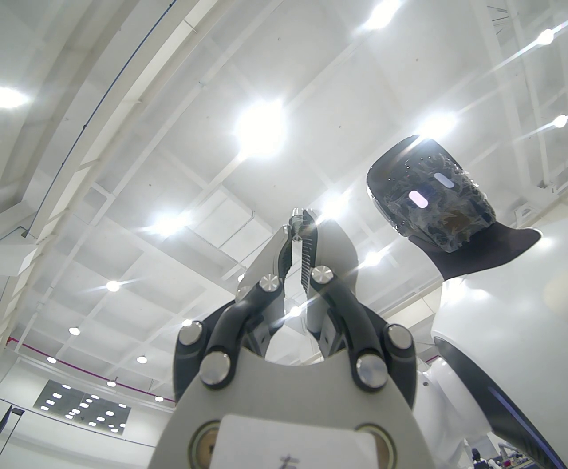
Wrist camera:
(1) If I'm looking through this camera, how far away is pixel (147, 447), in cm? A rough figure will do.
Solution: about 474 centimeters
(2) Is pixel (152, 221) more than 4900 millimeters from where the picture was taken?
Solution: no
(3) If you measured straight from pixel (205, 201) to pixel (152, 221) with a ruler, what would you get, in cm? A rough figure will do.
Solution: about 92 centimeters
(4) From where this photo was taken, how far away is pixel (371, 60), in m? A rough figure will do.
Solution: about 2.30 meters
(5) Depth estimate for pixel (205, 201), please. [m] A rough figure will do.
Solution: about 2.93 meters
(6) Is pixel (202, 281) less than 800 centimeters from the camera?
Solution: yes
